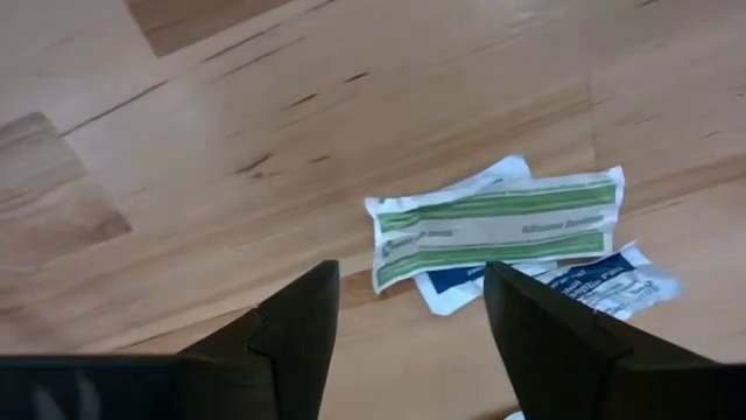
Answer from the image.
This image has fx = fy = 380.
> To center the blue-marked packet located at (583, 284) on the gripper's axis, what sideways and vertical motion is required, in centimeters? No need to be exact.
7 to the right, 2 down
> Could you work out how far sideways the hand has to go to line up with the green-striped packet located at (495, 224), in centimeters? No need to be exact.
3 to the right
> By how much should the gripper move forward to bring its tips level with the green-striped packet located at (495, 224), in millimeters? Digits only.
28
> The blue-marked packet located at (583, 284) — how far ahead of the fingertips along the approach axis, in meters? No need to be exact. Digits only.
0.03
